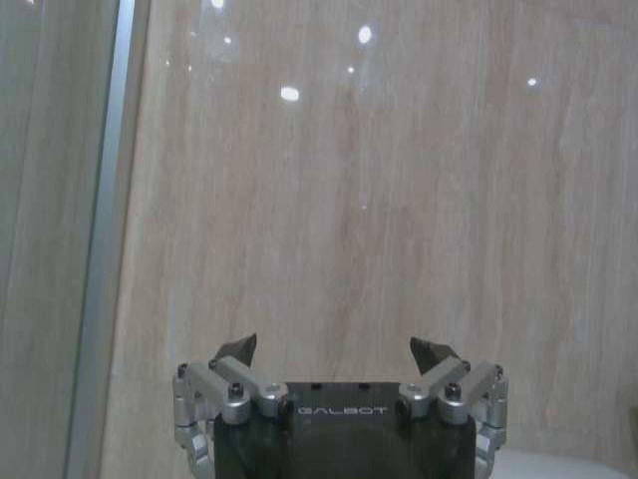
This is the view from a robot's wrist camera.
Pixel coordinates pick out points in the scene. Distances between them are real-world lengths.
1. How much distance lies between point [491, 80] and point [34, 359], point to point?
Somewhere around 79.5 cm.
2. Find the real distance, not the image one, between point [128, 352] and point [274, 338].
approx 21.5 cm
3. does the camera sit more than 90 cm from point [128, 352]
No.
4. depth of point [491, 80]
About 59.6 cm from the camera.
5. So how far is point [403, 137] from point [584, 287]?
Roughly 39.7 cm in a straight line.
6. What's the difference between how far point [584, 287] is and how far point [34, 359] is from the camera?
The gap is 16.2 cm.
7. I want to know how far point [403, 137] is from the camera.
Around 56.6 cm.
8. What's the depth to point [402, 29]?
It's 57.8 cm away.
